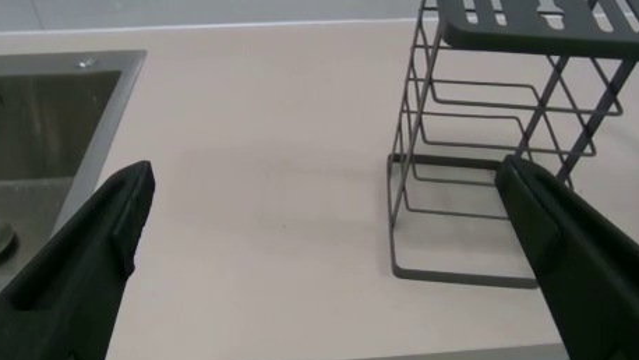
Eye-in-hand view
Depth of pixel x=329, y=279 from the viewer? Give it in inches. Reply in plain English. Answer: Pixel x=329, y=279 is at a depth of 13.9 in.
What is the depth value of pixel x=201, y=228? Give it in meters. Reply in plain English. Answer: The distance between the lens and pixel x=201, y=228 is 0.387 m.
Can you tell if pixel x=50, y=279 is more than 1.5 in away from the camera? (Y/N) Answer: Y
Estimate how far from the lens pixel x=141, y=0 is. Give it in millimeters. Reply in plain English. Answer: From where the picture was taken, pixel x=141, y=0 is about 681 mm away.
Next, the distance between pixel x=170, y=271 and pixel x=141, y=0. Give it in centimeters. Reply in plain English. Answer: Between pixel x=170, y=271 and pixel x=141, y=0, the distance is 49.8 cm.
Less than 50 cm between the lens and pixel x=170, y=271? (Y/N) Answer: Y
